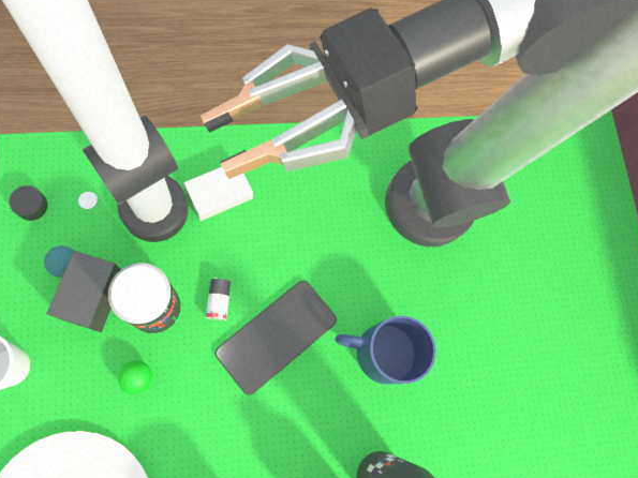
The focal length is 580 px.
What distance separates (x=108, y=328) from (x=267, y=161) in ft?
1.334

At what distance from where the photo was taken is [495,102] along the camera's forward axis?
579mm

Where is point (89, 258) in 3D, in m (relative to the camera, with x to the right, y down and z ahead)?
(-0.271, 0.023, 0.679)

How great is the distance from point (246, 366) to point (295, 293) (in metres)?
0.111

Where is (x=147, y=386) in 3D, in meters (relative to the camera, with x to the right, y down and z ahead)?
(-0.204, 0.175, 0.690)

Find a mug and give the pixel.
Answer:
(394, 350)

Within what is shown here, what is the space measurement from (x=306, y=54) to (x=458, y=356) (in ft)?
1.574

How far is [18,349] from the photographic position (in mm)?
669

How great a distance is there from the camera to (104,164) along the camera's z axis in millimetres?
558

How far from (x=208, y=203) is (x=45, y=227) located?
0.214 metres

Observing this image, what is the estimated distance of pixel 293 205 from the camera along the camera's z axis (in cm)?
79.7

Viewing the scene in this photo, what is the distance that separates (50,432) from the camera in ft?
2.255

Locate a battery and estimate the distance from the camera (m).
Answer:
(218, 299), 0.726 m

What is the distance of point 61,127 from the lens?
5.112 ft

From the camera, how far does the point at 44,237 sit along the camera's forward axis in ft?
2.436

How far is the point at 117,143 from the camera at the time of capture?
1.712ft
